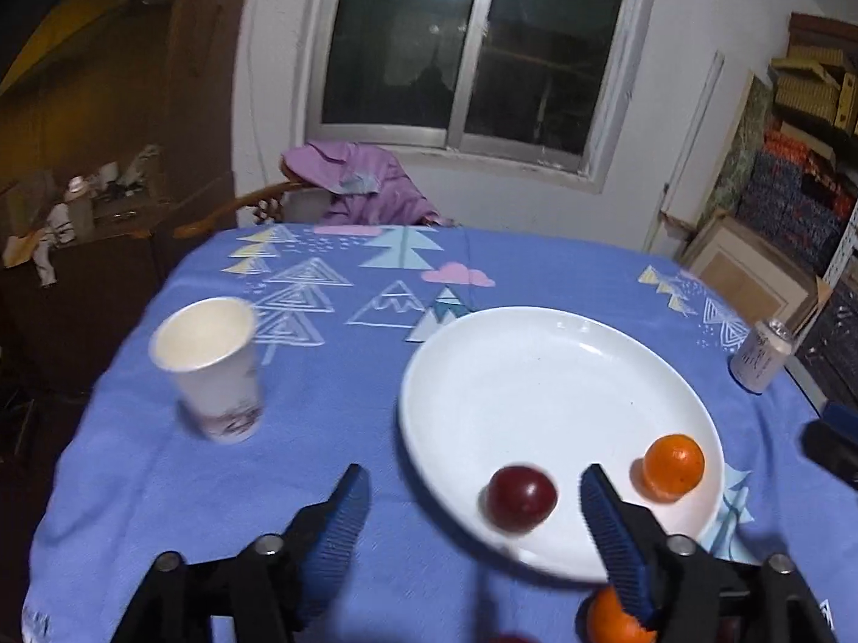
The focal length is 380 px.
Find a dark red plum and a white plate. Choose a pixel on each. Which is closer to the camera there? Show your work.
Dark red plum: pixel (519, 497), depth ≈ 19.4 cm
White plate: pixel (541, 366), depth ≈ 33.2 cm
Depths: 19.4 < 33.2
Closer to the camera: dark red plum
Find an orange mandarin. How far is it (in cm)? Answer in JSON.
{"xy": [673, 466], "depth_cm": 22.2}
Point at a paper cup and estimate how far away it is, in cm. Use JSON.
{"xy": [209, 369], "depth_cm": 17.2}
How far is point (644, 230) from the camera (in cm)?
139.8
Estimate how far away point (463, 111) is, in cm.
109.8
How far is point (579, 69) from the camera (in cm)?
102.1
